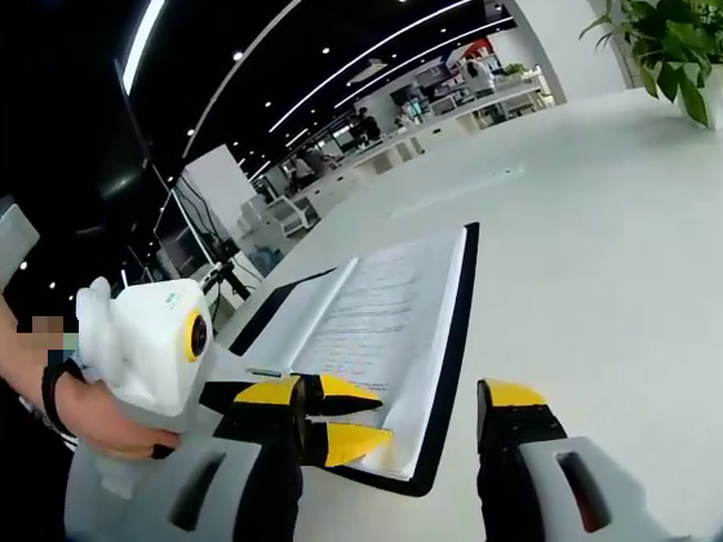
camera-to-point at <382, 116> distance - 495 cm
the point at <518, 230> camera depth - 27 cm
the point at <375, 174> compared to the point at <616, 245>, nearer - the point at <616, 245>
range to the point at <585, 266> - 17 cm
